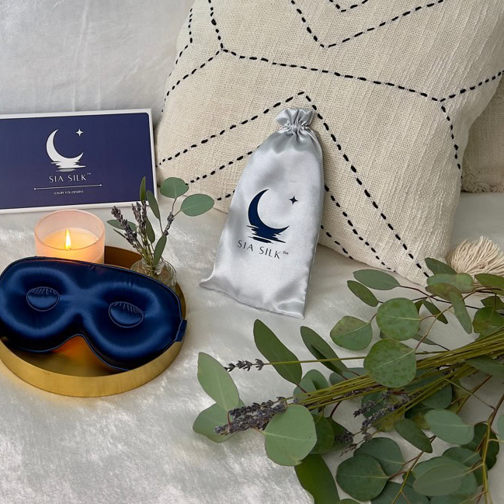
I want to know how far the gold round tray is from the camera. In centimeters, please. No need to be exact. 119 cm.
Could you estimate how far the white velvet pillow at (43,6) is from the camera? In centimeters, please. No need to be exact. 138 cm.
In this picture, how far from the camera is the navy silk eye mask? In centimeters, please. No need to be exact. 117 cm.
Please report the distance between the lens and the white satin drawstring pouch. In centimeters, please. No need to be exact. 127 cm.
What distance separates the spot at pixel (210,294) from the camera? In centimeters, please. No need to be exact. 129 cm.
